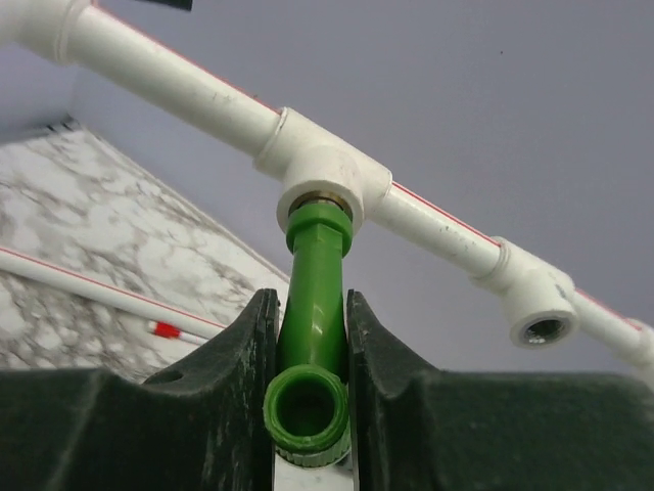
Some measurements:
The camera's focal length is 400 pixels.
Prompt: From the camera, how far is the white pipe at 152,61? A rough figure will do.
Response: 16 centimetres.

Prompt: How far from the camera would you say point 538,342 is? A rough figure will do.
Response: 23 centimetres.

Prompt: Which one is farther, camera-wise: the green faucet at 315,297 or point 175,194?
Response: Point 175,194.

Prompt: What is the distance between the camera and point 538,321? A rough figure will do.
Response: 22 centimetres.

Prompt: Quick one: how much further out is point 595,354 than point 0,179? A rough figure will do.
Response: 11 centimetres.

